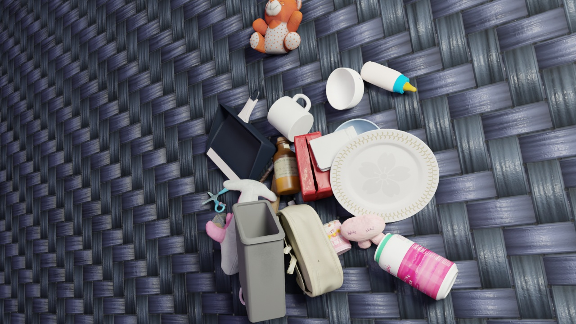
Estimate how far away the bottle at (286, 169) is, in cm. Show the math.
Edges: (284, 137), (284, 195)
True size ~ 15.9 cm
Size in the image = 195 - 137 = 58 px
Focal length ~ 410 px
Distance = focal length * true size / size in the image = 410 * 15.9 / 58 = 112.4 cm
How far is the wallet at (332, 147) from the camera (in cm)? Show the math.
Edges: (312, 150), (357, 134)
True size ~ 11.5 cm
Size in the image = sqrt((357 - 312)**2 + (150 - 134)**2) = 48 px
Distance = focal length * true size / size in the image = 410 * 11.5 / 48 = 98.2 cm
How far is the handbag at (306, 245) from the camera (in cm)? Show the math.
Edges: (297, 204), (324, 293)
True size ~ 23.2 cm
Size in the image = sqrt((324 - 297)**2 + (293 - 204)**2) = 93 px
Distance = focal length * true size / size in the image = 410 * 23.2 / 93 = 102.3 cm
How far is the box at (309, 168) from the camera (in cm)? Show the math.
Edges: (308, 133), (318, 199)
True size ~ 17.0 cm
Size in the image = sqrt((318 - 308)**2 + (199 - 133)**2) = 67 px
Distance = focal length * true size / size in the image = 410 * 17.0 / 67 = 104.0 cm
